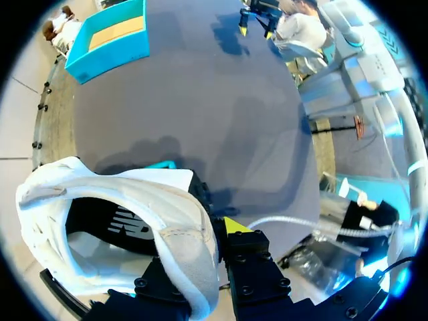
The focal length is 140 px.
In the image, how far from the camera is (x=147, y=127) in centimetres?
38.7

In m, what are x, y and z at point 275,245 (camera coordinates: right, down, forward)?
(0.294, 0.384, 0.535)

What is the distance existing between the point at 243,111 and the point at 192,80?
0.21 m

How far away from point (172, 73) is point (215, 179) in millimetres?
388

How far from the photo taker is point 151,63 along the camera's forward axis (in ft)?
1.23

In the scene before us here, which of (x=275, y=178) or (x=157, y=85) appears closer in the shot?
(x=157, y=85)

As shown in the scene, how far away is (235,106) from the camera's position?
0.46 meters

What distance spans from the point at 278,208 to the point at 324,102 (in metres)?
0.75

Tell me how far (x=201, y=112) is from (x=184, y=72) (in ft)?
0.55

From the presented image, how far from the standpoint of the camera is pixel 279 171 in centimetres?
51.4

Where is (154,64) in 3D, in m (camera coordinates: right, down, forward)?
(-0.205, -0.351, 0.378)

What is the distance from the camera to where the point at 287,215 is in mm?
540

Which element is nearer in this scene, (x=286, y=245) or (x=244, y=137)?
(x=244, y=137)

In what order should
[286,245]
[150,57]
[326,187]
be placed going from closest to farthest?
1. [150,57]
2. [286,245]
3. [326,187]

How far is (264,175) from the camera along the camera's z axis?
49.5 cm

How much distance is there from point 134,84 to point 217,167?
0.40m

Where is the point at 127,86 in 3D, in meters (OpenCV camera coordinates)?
(-0.285, -0.259, 0.360)

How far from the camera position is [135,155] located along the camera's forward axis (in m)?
0.38

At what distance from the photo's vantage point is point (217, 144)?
1.462 ft

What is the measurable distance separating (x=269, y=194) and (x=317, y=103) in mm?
739

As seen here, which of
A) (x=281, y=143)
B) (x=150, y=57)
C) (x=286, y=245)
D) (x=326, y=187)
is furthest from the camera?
(x=326, y=187)

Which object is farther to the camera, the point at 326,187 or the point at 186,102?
the point at 326,187

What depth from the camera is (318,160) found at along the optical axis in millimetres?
1639
